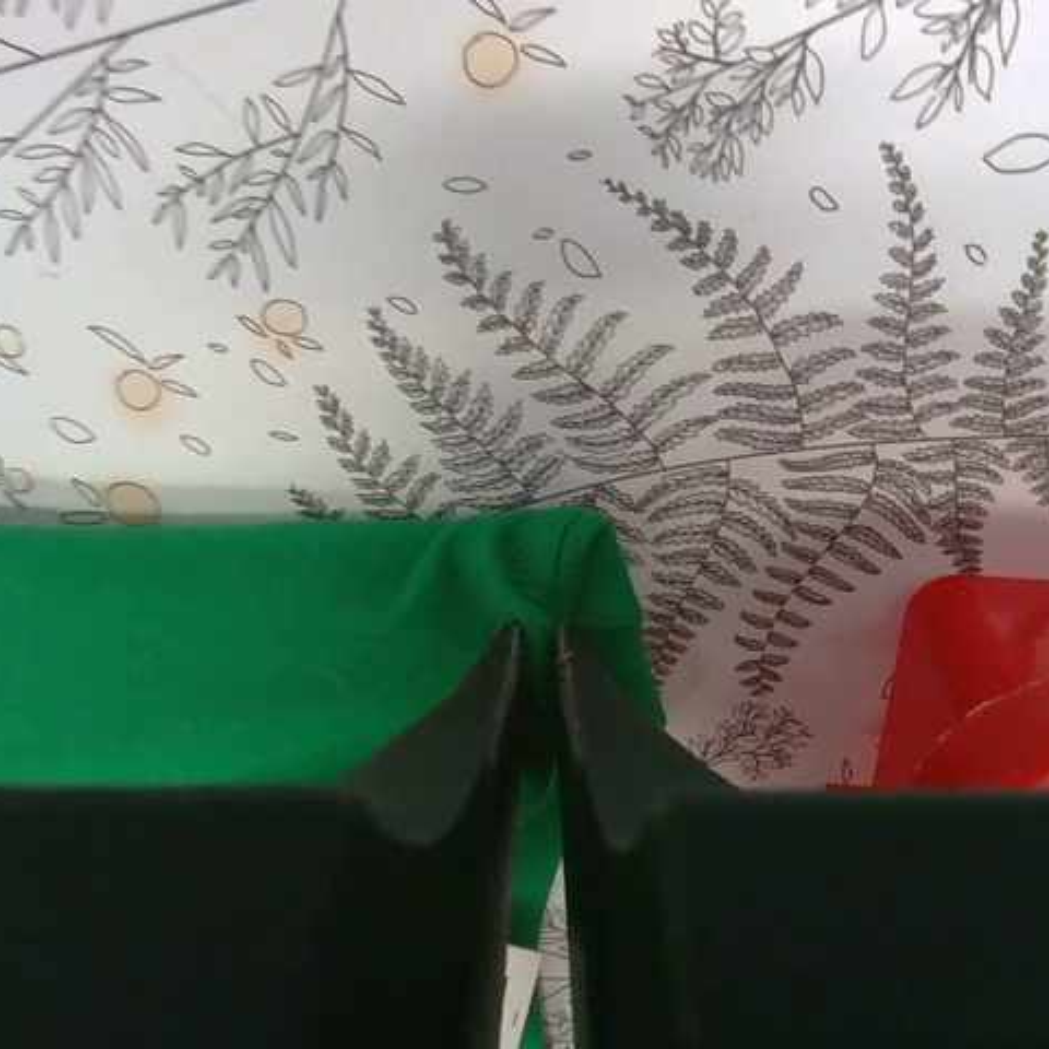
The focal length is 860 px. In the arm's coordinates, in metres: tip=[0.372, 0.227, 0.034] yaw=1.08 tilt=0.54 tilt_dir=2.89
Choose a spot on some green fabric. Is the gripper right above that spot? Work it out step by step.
Green fabric: at (252, 654)
Going straight down, the gripper lands at: (545, 624)
Error right in the picture ≈ -0.061 m
Error up in the picture ≈ -0.013 m
Picture right, in the arm's axes = (cos(yaw), sin(yaw)) = (cos(1.08), sin(1.08)) = (0.471, 0.882)
Picture up, in the arm's axes = (-sin(yaw), cos(yaw)) = (-0.882, 0.471)
Move = error right * picture right + error up * picture up = -0.061 * (0.471, 0.882) + (-0.013) * (-0.882, 0.471) = (-0.017, -0.060) m
Target = tip + move = (0.372, 0.227) + (-0.017, -0.060) = (0.355, 0.167) m
Length of the move = sqrt((-0.017)^2 + (-0.060)^2) = 0.062 m
Lined up (within 0.02 m)? 0.062 >= 0.02, so no
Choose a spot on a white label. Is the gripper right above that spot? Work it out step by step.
White label: at (525, 962)
Going straight down, the gripper lands at: (545, 624)
Error right in the picture ≈ -0.007 m
Error up in the picture ≈ -0.090 m
Picture right, in the arm's axes = (cos(yaw), sin(yaw)) = (cos(1.08), sin(1.08)) = (0.471, 0.882)
Picture up, in the arm's axes = (-sin(yaw), cos(yaw)) = (-0.882, 0.471)
Move = error right * picture right + error up * picture up = -0.007 * (0.471, 0.882) + (-0.090) * (-0.882, 0.471) = (0.076, -0.049) m
Target = tip + move = (0.372, 0.227) + (0.076, -0.049) = (0.448, 0.178) m
Length of the move = sqrt(0.076^2 + (-0.049)^2) = 0.090 m
Lined up (within 0.02 m)? 0.090 >= 0.02, so no
